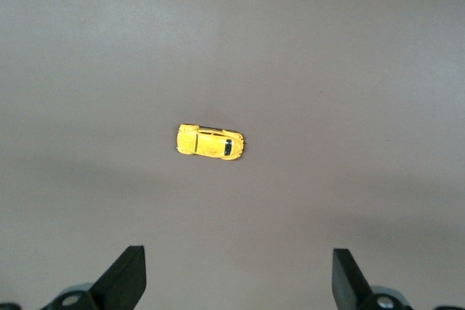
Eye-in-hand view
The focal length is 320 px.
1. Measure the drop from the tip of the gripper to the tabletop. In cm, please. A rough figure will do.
36
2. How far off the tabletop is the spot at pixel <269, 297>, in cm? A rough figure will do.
0
